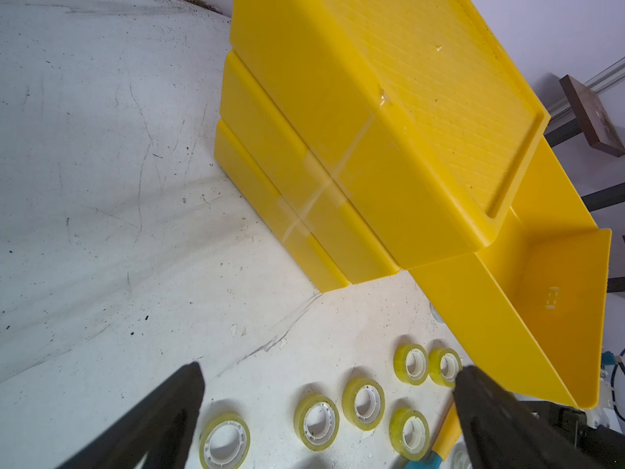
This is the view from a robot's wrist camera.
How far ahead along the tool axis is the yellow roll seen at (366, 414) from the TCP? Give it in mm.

Approx. 121 mm.

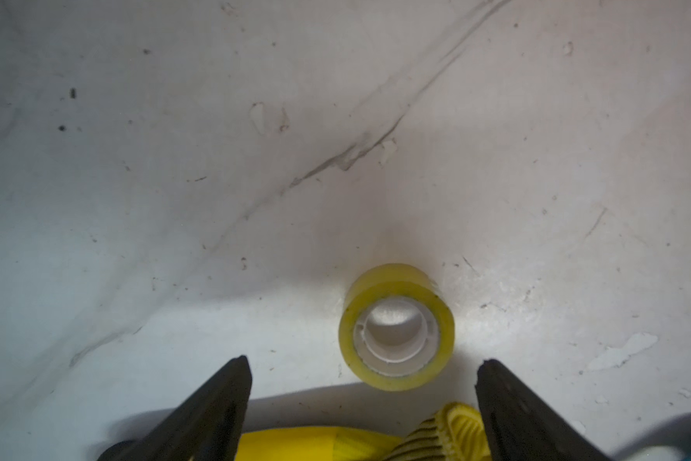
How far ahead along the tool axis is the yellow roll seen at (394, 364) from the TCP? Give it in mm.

Approx. 17 mm.

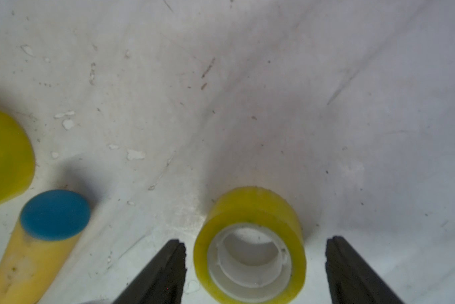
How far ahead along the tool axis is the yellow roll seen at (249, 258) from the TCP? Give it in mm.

Approx. 9 mm.

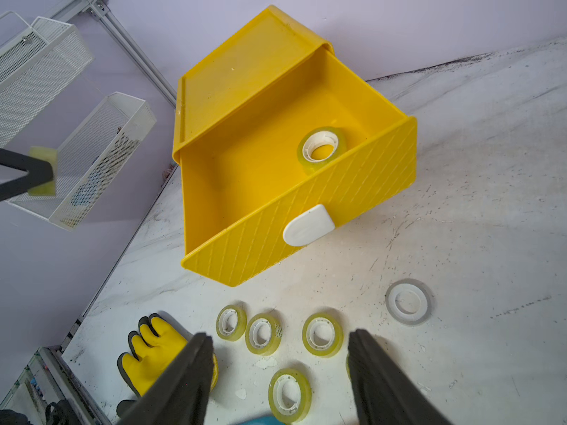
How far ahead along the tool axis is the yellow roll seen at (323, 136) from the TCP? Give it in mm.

Approx. 180 mm.

